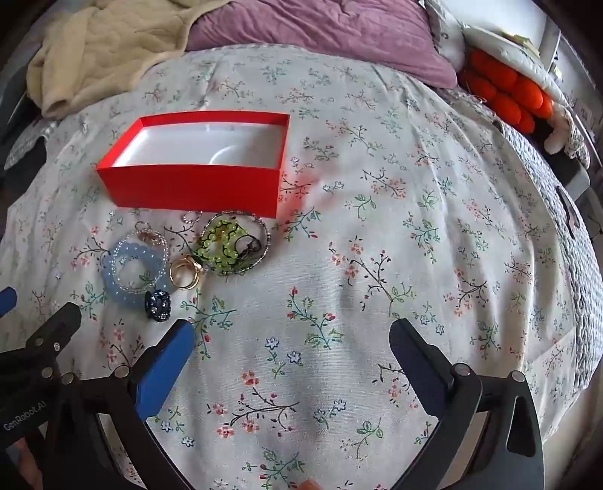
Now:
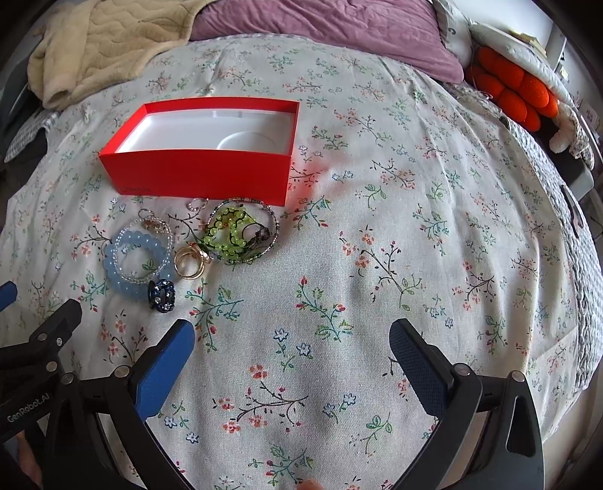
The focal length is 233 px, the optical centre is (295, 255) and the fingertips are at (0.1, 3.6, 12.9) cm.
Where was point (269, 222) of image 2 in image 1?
[261, 234]
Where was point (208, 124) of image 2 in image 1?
[201, 138]
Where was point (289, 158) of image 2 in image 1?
[279, 172]
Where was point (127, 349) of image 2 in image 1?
[126, 357]
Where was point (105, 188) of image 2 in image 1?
[103, 200]
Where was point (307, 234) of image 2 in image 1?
[297, 245]
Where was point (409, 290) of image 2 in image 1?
[399, 298]
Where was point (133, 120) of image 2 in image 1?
[130, 133]
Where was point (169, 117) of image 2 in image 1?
[165, 131]
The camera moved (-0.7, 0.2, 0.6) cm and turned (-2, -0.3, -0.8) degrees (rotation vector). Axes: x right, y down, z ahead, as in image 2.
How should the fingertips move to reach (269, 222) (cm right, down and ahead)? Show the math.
In image 1: (261, 234)
Lens distortion: small
With the camera's turn undone = (261, 234) rotated by (2, 0.3, 0.8) degrees = (262, 225)
Shift in x = 262 - 269 = -7 px, too small to triangulate
Depth by eye ≈ 20.3 cm
Right of the camera = (x - centre x) × depth / focal length = (269 - 295) × 20.3 / 233 = -2.3 cm
Down from the camera = (y - centre y) × depth / focal length = (222 - 255) × 20.3 / 233 = -2.9 cm
Offset = (right, down, depth) - fingertips = (-2.3, -2.9, 20.3) - (0.1, 3.6, 12.9) = (-2.4, -6.5, 7.4) cm
Would the fingertips close on that exact spot? no
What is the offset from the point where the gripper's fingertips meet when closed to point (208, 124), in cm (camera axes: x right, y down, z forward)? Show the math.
In image 1: (201, 138)
Lens distortion: too large to triangulate
Depth by eye ≈ 20.3 cm
Right of the camera ≈ -9.1 cm
Down from the camera ≈ -13.7 cm
Offset = (right, down, depth) - fingertips = (-9.1, -13.7, 20.3) - (0.1, 3.6, 12.9) = (-9.2, -17.3, 7.4) cm
Would the fingertips close on that exact spot? no
